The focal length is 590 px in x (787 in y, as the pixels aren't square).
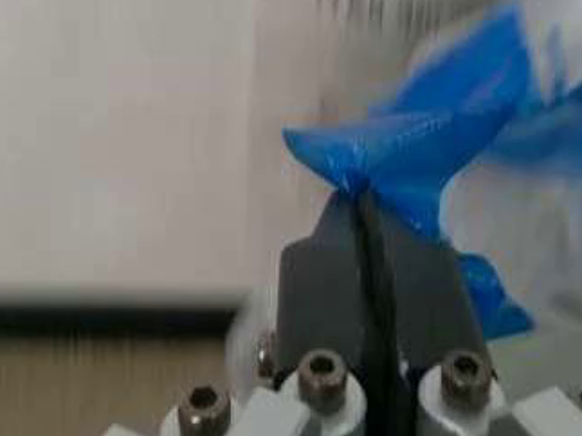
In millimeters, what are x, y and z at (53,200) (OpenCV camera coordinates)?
(-218, -12, 544)

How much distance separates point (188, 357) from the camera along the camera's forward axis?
62.8 cm

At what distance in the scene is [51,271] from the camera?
579mm

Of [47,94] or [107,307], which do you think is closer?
[47,94]

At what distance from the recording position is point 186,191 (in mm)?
556

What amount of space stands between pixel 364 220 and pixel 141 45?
0.399 meters

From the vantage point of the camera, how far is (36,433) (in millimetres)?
551

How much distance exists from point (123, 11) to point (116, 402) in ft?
0.935

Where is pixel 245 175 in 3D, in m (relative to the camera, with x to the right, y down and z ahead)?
(-0.041, -0.029, 0.554)

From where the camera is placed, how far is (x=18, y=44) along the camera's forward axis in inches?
18.69

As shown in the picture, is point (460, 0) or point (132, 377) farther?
point (132, 377)

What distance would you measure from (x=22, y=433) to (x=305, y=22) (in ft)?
1.281

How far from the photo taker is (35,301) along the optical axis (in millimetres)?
592

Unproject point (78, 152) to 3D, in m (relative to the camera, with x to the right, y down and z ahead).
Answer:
(-0.188, -0.043, 0.524)

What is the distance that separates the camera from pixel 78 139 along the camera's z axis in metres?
0.519

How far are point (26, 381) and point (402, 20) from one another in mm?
445

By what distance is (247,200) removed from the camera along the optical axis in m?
0.567

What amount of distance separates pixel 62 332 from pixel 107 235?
0.108 m

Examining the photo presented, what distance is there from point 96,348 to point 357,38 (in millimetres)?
383

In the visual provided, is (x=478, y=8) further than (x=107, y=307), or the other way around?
(x=107, y=307)

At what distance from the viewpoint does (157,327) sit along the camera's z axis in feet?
2.044
